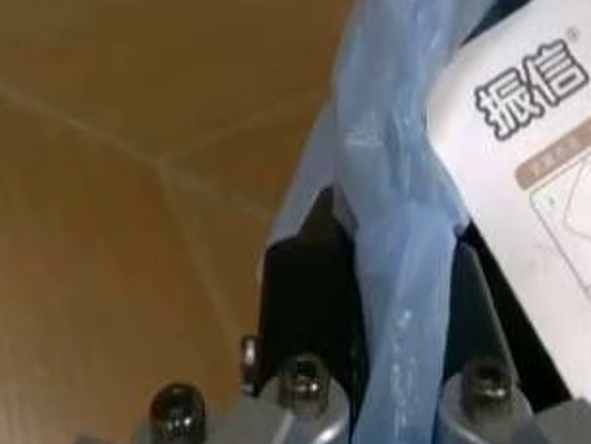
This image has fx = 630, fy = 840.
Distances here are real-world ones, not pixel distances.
| distance the spot at pixel (437, 111) to the spot at pixel (572, 336) | 3.8 centimetres |
| the spot at pixel (541, 317) camera depth | 10.1 centimetres |
| camera-to-spot at pixel (184, 321) distance | 35.1 centimetres |
| measured depth of the spot at pixel (437, 111) | 11.6 centimetres |
| measured distance the spot at pixel (180, 261) to the spot at pixel (541, 317) | 28.2 centimetres |
